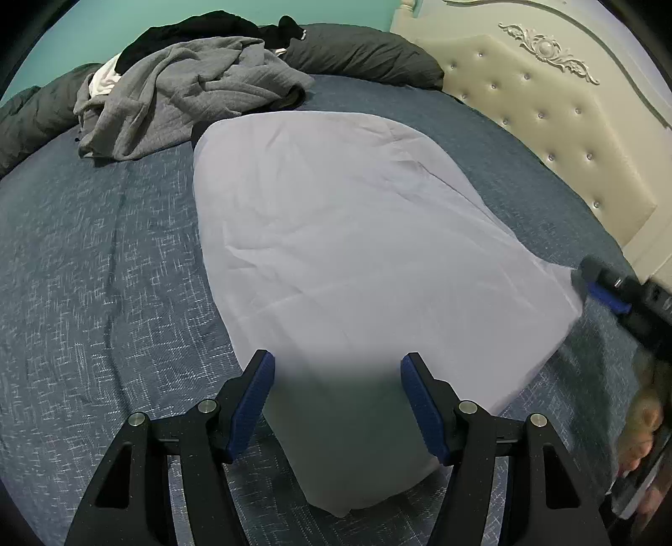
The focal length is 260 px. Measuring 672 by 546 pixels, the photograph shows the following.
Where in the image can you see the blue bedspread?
(105, 273)

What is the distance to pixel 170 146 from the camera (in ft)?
0.873

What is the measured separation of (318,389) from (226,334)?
0.256ft

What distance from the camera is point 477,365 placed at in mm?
136

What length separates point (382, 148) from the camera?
198mm

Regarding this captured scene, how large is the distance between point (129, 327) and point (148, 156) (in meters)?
0.257

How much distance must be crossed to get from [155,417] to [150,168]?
0.287 m

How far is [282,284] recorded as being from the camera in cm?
14.2

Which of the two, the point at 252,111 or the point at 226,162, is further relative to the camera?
the point at 252,111

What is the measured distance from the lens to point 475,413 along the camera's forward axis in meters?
0.069

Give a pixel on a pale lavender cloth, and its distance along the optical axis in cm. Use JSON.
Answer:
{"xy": [357, 235], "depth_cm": 16.1}

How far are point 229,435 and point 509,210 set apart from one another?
42.2 centimetres

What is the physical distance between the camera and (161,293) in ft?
0.534

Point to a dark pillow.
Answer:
[361,55]

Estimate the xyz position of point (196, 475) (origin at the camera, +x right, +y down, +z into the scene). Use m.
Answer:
(-0.034, 0.044, 0.045)

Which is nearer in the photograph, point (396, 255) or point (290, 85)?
point (396, 255)

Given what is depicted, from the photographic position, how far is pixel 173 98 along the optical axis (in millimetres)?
231

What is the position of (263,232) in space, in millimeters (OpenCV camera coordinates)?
(-46, -37, 156)

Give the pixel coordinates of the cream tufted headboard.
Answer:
[567, 126]

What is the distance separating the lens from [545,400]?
0.153 meters

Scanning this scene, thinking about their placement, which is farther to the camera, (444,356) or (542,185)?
(542,185)
